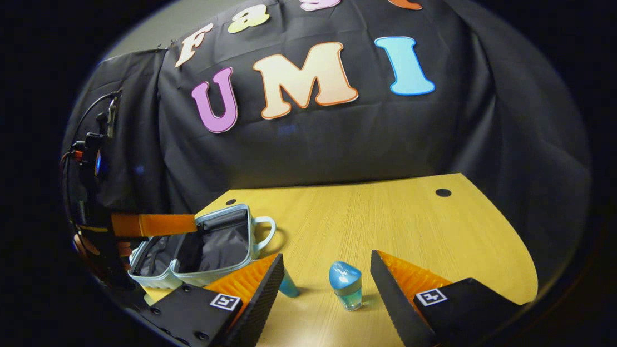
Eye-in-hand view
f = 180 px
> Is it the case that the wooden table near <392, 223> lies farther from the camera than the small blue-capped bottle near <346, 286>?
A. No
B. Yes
B
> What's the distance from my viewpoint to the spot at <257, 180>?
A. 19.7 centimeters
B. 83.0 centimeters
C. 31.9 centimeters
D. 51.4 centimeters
B
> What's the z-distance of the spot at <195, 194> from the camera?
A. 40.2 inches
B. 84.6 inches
A
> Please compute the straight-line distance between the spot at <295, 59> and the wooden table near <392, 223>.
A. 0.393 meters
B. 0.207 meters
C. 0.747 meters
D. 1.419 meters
C
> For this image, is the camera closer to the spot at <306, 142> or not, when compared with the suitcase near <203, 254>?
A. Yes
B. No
B
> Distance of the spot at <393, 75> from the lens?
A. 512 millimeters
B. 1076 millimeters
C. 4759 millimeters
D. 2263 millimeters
A
